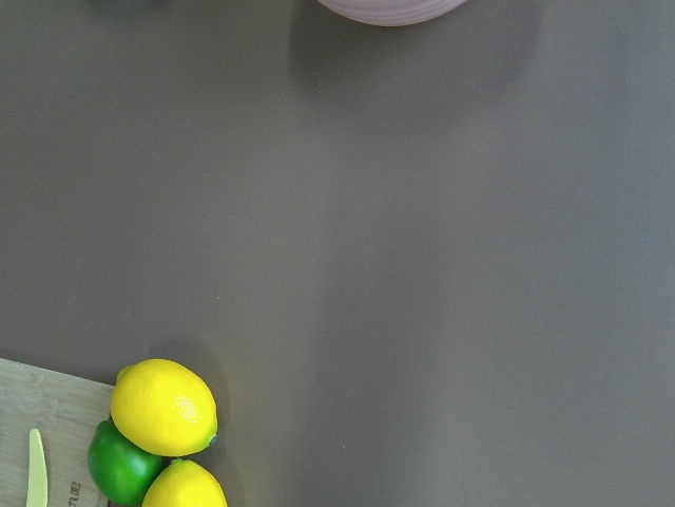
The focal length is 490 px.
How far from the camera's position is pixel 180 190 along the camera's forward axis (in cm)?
44.1

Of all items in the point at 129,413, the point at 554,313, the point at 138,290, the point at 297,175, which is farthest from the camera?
the point at 138,290

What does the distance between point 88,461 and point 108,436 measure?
1.10 inches

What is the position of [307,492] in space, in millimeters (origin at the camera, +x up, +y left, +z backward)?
(-185, 24, -376)

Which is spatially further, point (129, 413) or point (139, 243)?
point (139, 243)

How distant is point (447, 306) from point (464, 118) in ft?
0.47

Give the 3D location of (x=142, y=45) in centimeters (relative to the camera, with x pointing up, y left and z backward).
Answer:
(20.0, 19.0, -47.3)

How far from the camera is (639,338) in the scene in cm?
32.3

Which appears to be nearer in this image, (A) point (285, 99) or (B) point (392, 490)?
(B) point (392, 490)

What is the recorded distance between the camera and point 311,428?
381 mm

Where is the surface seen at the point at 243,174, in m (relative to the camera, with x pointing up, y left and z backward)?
(0.067, 0.083, -0.424)

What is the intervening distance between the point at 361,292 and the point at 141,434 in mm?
195

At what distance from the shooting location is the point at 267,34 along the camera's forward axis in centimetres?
43.3

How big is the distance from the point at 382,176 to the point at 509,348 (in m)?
0.16

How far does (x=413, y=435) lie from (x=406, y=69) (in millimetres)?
283

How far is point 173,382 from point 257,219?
0.15 meters

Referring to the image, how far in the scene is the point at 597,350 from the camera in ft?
1.08

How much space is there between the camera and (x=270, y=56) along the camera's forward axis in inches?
16.93

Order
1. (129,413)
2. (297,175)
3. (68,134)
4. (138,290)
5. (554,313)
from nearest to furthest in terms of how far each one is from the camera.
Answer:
(554,313) → (129,413) → (297,175) → (138,290) → (68,134)

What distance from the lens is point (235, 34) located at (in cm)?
44.3

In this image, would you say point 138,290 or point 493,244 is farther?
point 138,290

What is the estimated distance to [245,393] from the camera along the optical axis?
400mm

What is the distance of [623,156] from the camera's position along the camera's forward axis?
1.109 feet
